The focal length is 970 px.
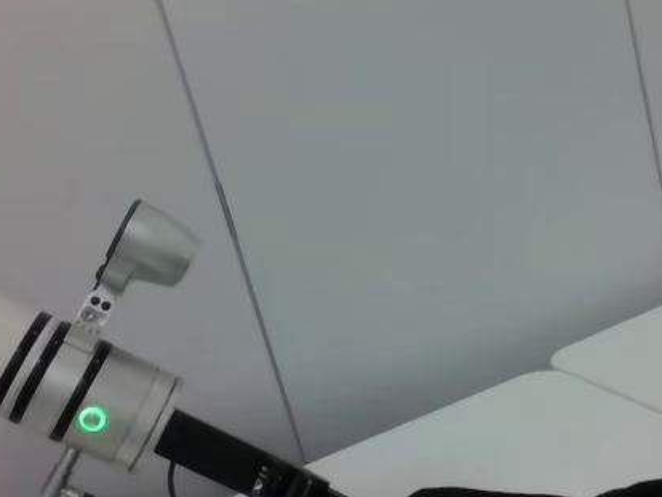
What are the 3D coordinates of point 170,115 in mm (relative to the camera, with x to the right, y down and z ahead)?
(-121, -101, 748)

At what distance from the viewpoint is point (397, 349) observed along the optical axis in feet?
2.739

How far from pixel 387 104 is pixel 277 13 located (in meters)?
0.115

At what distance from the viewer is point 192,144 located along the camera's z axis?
2.482ft

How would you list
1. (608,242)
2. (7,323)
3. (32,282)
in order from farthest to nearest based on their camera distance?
(608,242), (32,282), (7,323)

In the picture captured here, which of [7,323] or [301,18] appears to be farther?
[301,18]

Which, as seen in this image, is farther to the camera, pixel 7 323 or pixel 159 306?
pixel 159 306

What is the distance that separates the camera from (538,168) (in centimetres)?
84.4

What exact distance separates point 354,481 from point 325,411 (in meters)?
0.132

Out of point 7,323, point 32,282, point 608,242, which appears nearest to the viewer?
point 7,323

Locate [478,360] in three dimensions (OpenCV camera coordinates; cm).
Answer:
(13.2, 10.0, 85.9)

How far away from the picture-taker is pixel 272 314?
0.799 metres

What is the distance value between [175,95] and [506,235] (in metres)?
0.308

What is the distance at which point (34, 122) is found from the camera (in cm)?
72.3

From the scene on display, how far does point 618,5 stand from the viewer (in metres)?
0.837

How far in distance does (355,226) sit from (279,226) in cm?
6.5

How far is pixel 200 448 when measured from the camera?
48.6cm

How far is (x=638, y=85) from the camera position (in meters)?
0.857

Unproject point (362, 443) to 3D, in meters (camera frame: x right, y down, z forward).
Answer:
(0.025, 0.153, 0.760)

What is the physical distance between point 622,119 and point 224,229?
1.217 ft

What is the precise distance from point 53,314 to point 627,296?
50.6 cm

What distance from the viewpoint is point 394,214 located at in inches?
32.02

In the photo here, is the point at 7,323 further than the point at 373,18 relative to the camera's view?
No
